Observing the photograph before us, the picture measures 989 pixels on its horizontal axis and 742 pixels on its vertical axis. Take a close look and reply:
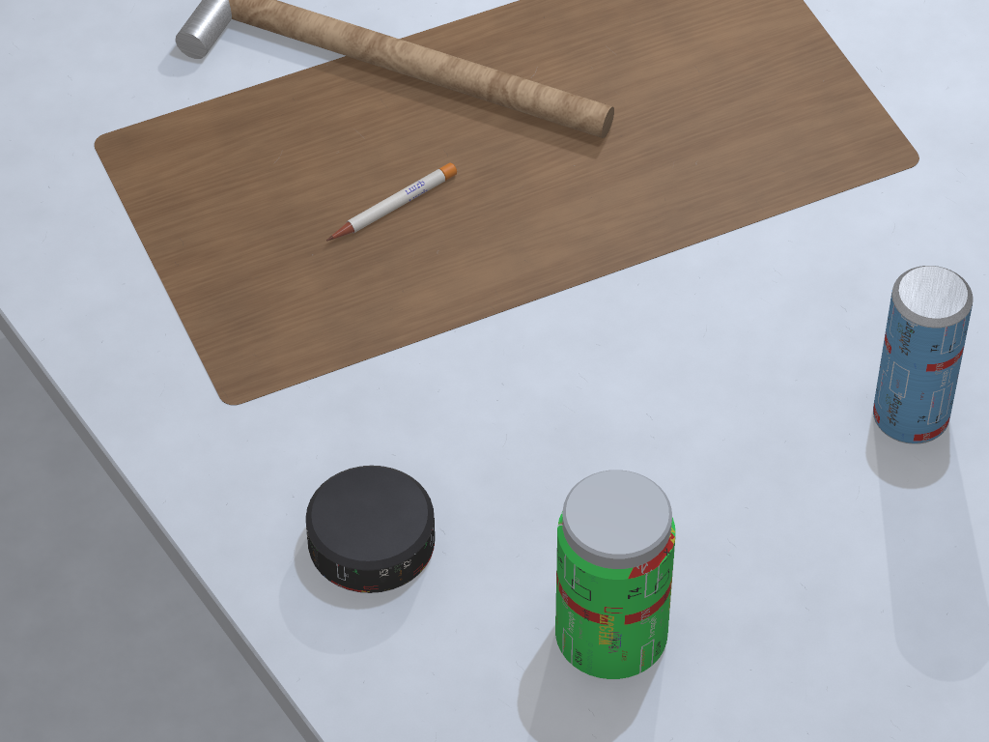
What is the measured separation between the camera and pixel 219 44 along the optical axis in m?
2.190

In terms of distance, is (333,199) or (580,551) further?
(333,199)

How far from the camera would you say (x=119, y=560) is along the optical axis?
2655 mm

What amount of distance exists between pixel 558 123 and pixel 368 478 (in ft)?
1.232

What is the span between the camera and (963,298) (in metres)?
1.851

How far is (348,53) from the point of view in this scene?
2.166 meters

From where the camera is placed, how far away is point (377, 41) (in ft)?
7.071

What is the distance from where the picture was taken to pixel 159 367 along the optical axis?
6.529ft

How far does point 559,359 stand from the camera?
78.45 inches

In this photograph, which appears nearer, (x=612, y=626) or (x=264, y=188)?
(x=612, y=626)

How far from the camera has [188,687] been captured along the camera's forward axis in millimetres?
2567

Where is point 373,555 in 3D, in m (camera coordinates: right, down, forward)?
(-0.079, 0.120, 1.846)

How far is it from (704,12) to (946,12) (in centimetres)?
18.9

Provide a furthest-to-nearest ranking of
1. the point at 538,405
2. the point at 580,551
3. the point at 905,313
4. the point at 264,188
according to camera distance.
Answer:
the point at 264,188
the point at 538,405
the point at 905,313
the point at 580,551

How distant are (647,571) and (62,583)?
103.5cm

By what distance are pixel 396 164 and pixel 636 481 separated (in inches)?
17.72

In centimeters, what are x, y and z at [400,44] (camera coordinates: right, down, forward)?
(-7.2, -24.8, 215.2)

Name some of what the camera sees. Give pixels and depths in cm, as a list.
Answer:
- jar [614,574]: 173.1 cm
